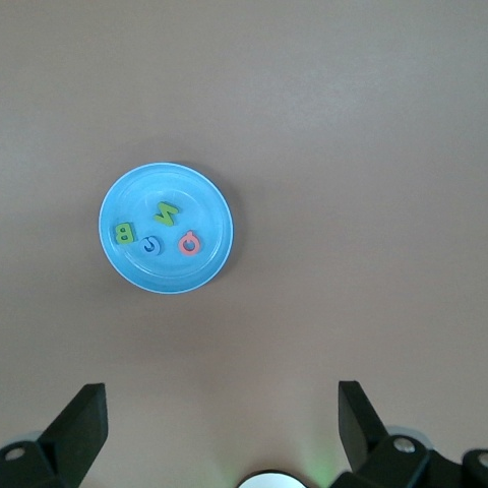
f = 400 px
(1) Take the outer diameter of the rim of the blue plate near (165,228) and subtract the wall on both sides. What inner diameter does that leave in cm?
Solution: 18.7
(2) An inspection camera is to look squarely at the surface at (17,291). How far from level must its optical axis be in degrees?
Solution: 90
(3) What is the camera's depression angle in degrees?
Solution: 75
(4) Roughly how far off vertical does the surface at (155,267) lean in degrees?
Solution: 80
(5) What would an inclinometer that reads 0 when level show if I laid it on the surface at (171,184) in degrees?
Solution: 10
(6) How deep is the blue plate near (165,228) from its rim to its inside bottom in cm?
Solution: 1.9
